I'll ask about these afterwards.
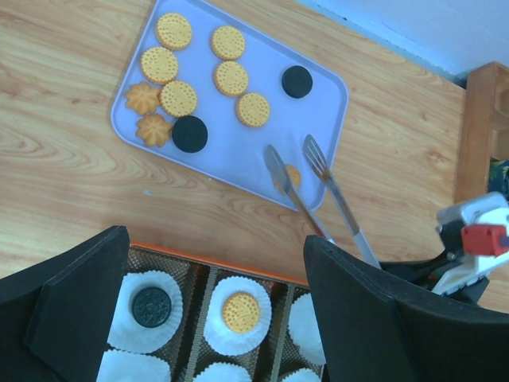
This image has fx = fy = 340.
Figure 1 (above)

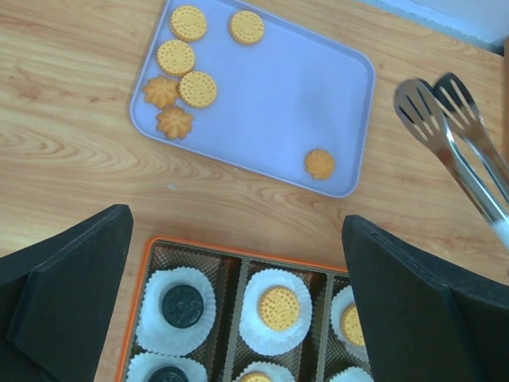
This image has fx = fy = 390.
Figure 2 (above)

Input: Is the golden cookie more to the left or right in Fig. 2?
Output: Left.
